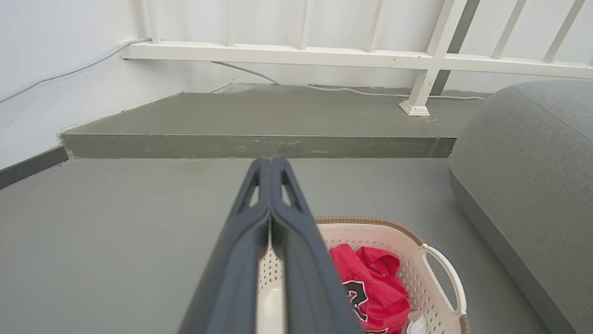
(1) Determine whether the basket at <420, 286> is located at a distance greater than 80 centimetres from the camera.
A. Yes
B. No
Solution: B. No
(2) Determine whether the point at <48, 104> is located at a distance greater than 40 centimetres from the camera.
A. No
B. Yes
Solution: B. Yes
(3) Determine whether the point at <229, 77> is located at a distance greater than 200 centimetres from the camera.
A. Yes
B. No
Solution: B. No
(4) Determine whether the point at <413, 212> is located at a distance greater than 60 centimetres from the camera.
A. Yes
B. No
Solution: A. Yes
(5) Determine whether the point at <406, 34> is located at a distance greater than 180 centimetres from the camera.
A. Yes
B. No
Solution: B. No
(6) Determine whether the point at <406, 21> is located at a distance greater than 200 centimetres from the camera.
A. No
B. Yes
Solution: A. No
